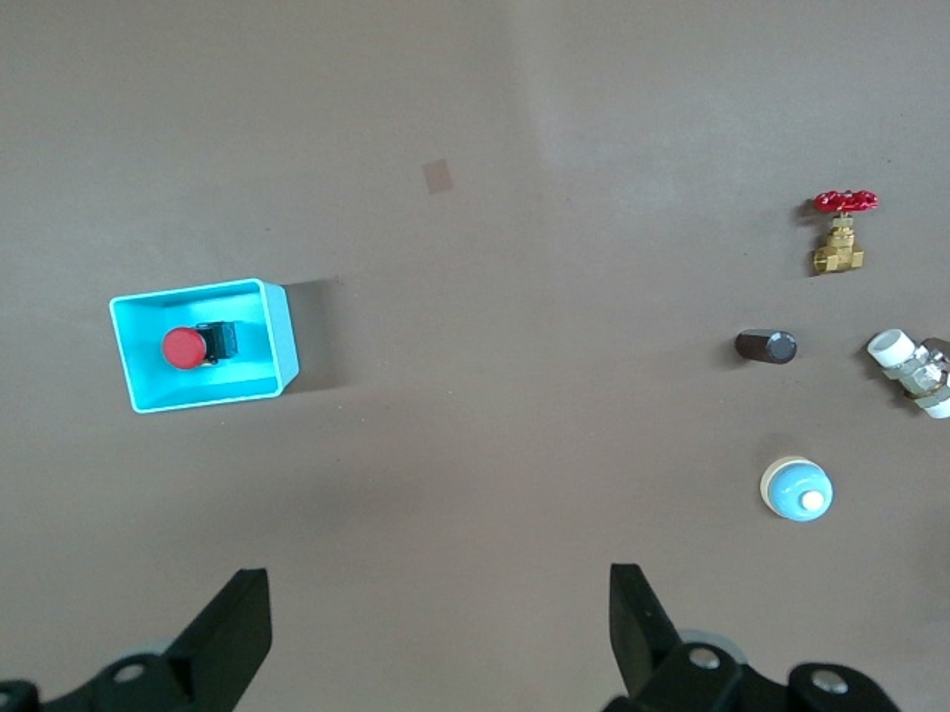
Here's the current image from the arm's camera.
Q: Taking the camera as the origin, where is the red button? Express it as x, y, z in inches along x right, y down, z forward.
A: (-10.5, -0.5, 20.2)
